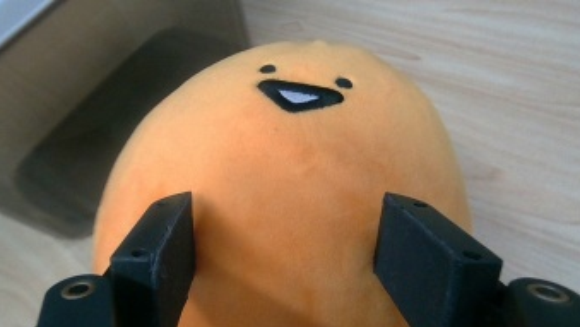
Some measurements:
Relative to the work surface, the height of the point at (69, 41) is 4.0 in.
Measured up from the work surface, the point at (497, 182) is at 0.0 in.
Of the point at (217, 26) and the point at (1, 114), the point at (1, 114) is higher.
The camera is 7.0 in above the work surface.
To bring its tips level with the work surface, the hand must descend 3.1 in.
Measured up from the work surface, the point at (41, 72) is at 3.9 in.
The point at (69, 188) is 1.6 in above the work surface.
